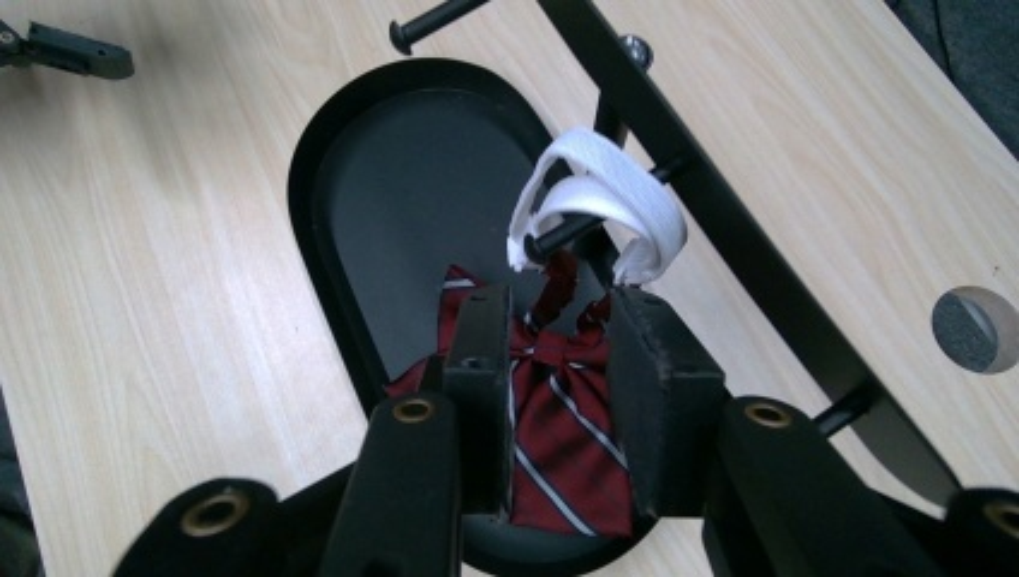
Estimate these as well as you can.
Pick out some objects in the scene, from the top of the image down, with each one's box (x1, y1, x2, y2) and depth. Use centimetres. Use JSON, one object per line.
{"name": "black oval tray", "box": [288, 60, 632, 575], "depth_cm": 32.8}
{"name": "white fabric band", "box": [507, 127, 687, 284], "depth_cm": 12.1}

